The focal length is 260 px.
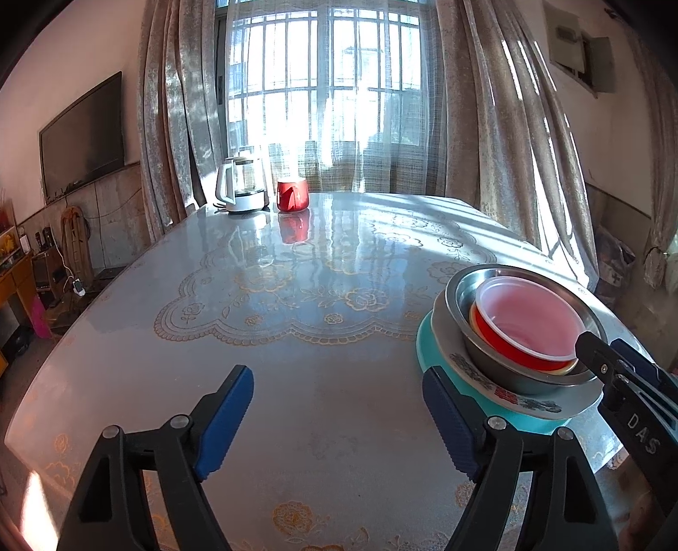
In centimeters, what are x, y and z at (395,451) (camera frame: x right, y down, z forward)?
(4.3, 12.9, 15.8)

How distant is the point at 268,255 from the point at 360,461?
370 mm

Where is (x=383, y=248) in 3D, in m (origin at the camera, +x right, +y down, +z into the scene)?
(0.082, -0.050, 0.478)

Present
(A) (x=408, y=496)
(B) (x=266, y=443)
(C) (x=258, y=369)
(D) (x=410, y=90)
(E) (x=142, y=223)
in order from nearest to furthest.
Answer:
(A) (x=408, y=496) → (B) (x=266, y=443) → (C) (x=258, y=369) → (D) (x=410, y=90) → (E) (x=142, y=223)

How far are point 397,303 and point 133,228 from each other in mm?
1580

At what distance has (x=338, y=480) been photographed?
0.457ft

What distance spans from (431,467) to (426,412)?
51mm

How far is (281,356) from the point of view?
0.246m

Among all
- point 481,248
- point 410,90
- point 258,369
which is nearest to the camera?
point 258,369

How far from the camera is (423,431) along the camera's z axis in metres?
0.172

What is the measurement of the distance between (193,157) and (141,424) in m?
1.112

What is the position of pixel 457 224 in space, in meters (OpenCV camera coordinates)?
(0.313, -0.138, 0.639)

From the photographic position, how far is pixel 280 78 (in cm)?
99.3

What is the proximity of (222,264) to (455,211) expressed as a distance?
69.0 centimetres

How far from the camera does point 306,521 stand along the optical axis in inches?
4.37

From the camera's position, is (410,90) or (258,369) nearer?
(258,369)

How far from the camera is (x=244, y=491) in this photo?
126mm

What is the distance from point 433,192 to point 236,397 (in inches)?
49.86

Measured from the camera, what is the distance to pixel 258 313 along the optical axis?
0.307 metres

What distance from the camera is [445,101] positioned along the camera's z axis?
0.891 meters

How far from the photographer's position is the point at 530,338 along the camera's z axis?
211 millimetres

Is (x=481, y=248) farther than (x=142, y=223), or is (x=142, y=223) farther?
(x=142, y=223)

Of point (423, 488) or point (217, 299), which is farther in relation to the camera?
point (217, 299)
